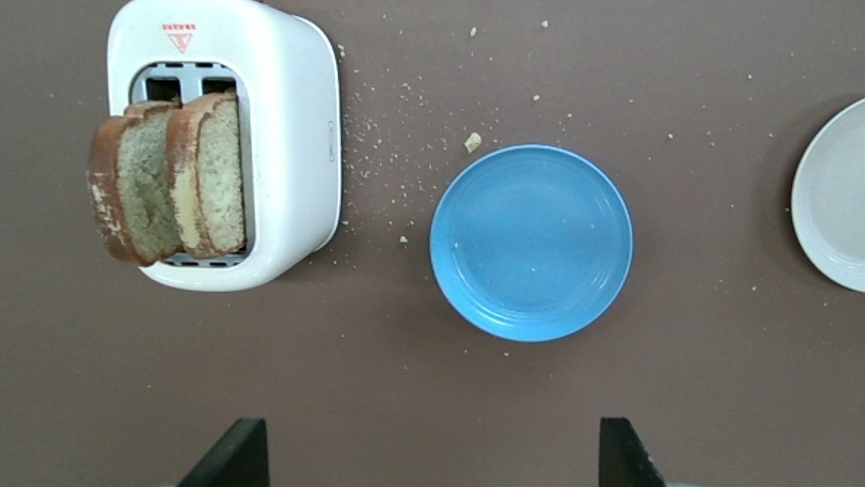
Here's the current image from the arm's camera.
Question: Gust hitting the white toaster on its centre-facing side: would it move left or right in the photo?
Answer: Left

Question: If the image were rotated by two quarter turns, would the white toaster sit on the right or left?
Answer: Right

